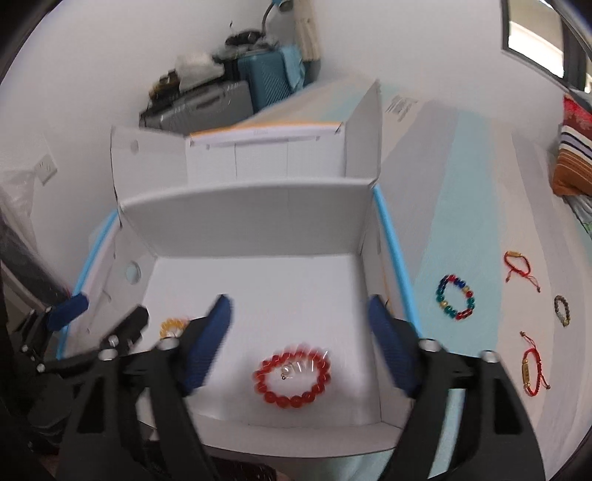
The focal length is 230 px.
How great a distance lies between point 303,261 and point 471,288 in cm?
25.0

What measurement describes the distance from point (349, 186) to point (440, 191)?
309 mm

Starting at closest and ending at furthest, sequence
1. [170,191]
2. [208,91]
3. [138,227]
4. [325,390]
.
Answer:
[325,390], [170,191], [138,227], [208,91]

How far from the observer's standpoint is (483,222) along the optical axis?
34.7cm

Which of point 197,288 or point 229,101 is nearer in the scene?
point 197,288

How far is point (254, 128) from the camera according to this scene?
16.48 inches

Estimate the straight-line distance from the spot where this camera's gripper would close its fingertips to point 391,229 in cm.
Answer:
10.4

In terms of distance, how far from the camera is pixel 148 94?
0.64 metres

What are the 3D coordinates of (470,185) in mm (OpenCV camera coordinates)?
(406, -134, 430)

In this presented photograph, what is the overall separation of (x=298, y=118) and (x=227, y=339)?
710 millimetres

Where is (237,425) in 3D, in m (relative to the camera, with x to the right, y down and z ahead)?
(-0.068, 0.194, 0.175)

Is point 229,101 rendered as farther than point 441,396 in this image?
Yes

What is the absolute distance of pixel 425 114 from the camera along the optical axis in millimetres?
717

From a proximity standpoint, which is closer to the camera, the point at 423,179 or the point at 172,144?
the point at 172,144

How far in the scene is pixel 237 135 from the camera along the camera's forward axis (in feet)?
1.38

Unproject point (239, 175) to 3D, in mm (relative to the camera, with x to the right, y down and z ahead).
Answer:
(-129, -136, 446)

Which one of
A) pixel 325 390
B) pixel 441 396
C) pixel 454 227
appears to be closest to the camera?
pixel 441 396

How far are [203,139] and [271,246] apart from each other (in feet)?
1.01

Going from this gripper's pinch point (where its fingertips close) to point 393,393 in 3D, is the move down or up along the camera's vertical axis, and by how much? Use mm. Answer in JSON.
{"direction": "down", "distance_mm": 96}

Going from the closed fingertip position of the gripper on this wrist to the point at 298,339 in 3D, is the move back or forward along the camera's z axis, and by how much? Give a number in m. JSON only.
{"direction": "forward", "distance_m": 0.110}

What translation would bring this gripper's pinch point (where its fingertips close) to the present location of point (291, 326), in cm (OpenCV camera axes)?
(-1.4, 6.2, 12.1)

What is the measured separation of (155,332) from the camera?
24.6 cm

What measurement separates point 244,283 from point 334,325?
12.9 centimetres

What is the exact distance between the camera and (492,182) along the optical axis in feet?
1.45

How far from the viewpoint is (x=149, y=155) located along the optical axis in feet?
1.00

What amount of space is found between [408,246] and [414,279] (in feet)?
0.19

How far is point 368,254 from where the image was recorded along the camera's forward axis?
0.26 m
